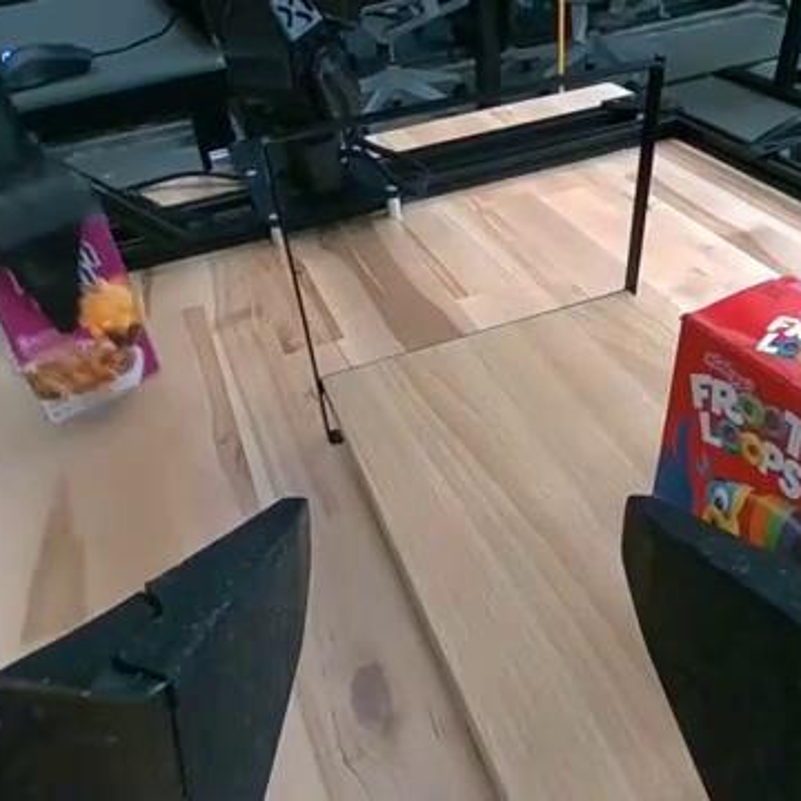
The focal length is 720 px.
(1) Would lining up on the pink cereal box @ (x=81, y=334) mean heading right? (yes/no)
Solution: No.
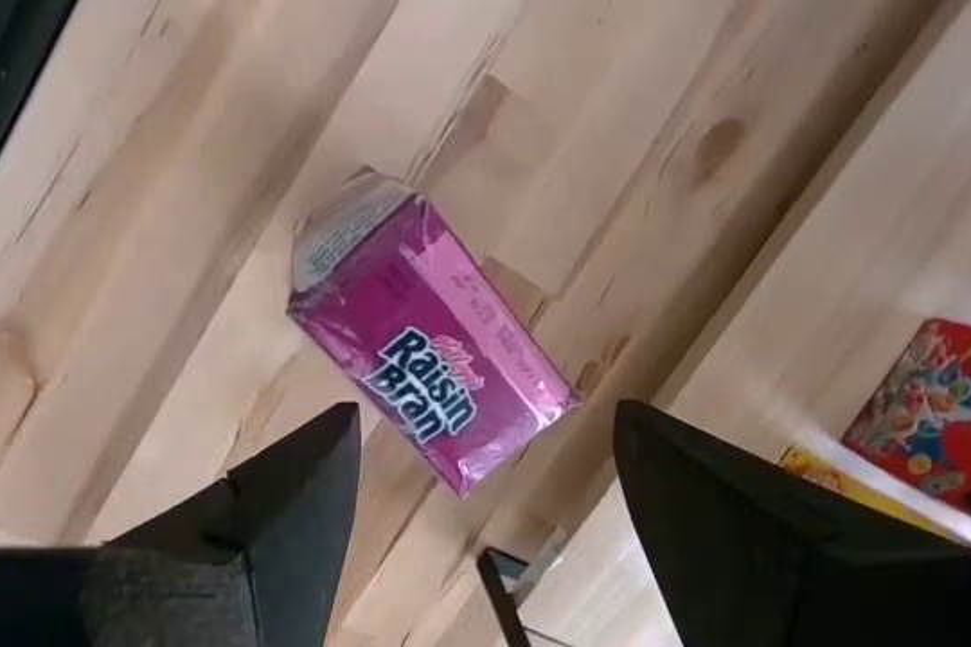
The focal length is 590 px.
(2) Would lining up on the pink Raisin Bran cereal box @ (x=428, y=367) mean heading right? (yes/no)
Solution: No.
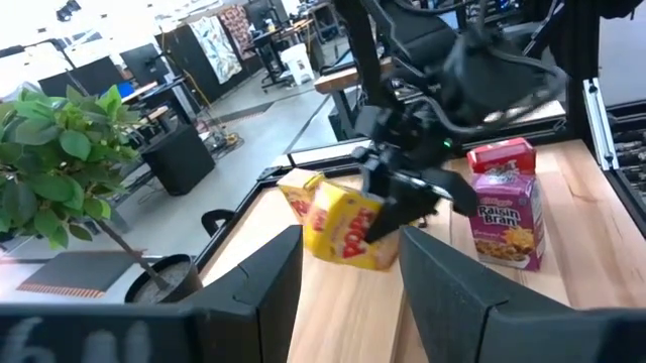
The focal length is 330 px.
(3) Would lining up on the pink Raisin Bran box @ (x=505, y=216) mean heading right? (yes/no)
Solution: Yes.
